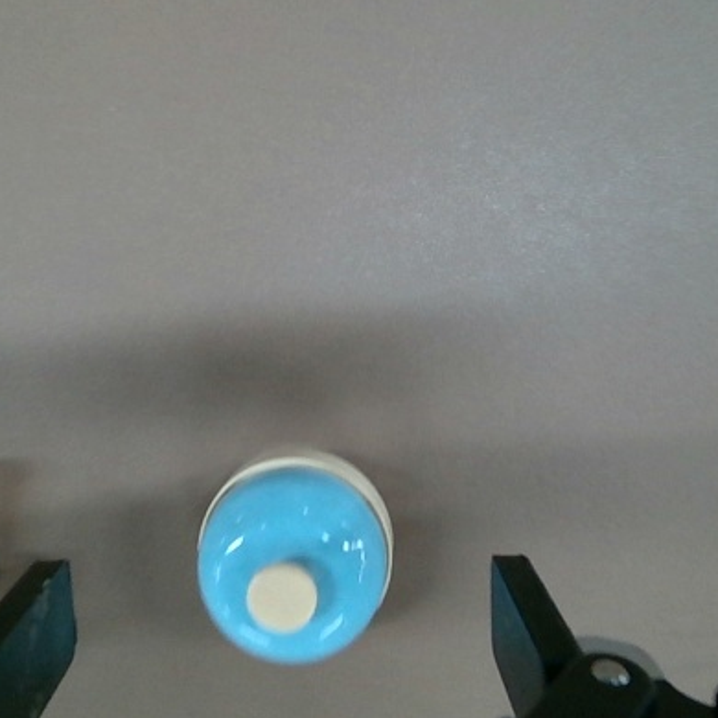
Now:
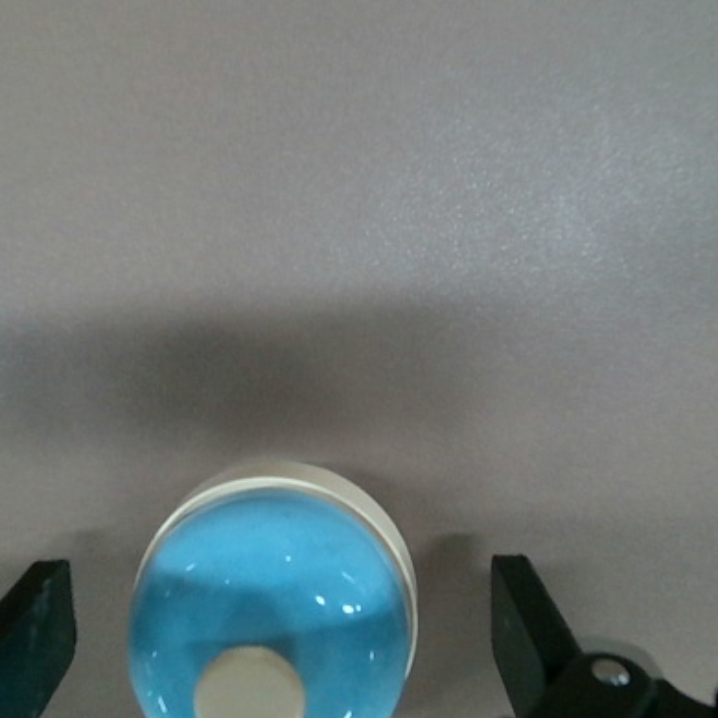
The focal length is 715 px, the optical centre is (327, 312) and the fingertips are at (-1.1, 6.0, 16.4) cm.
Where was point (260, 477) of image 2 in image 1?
[286, 458]
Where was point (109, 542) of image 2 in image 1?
[183, 503]
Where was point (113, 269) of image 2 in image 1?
[170, 292]
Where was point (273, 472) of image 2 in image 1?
[295, 454]
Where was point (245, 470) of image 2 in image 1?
[276, 452]
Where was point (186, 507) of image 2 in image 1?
[234, 480]
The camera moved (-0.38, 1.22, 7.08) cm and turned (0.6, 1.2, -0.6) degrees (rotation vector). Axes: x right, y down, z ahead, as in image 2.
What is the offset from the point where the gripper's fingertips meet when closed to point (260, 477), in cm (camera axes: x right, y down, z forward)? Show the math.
Same point in image 1: (286, 458)
Lens distortion: small, but the point shifts too little to triangulate reliably
Depth ≈ 15.7 cm
Right of the camera = (x - centre x) · depth / focal length = (260 - 327) · 15.7 / 715 = -1.5 cm
Down from the camera = (y - centre y) · depth / focal length = (477 - 312) · 15.7 / 715 = 3.6 cm
Offset = (right, down, depth) - fingertips = (-1.5, 3.6, 15.7) - (-1.1, 6.0, 16.4) = (-0.4, -2.4, -0.7) cm
If I closed now, would that point be between the fingertips? no
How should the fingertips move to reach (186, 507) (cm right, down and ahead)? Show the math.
Same point in image 1: (234, 480)
Lens distortion: small
With the camera's turn undone = (234, 480) rotated by (-0.6, -1.2, 0.6) degrees = (217, 487)
Disparity in x = 217 - 186 = 31 px
Pixels from centre = 217 - 327 = -110 px
Depth = (focal length · move right - pixels from centre · move ahead) / disparity = (715 · (-0.38) - (-110) · 7.08) / 31 = (-271.7 - (-778.8)) / 31 = 507.1 / 31 = 16.4 cm
Right of the camera = (x - centre x) · depth / focal length = (186 - 327) · 16.4 / 715 = -3.2 cm
Down from the camera = (y - centre y) · depth / focal length = (507 - 312) · 16.4 / 715 = 4.5 cm
Offset = (right, down, depth) - fingertips = (-3.2, 4.5, 16.4) - (-1.1, 6.0, 16.4) = (-2.1, -1.5, 0.0) cm
If I closed now, would that point be between the fingertips? maybe
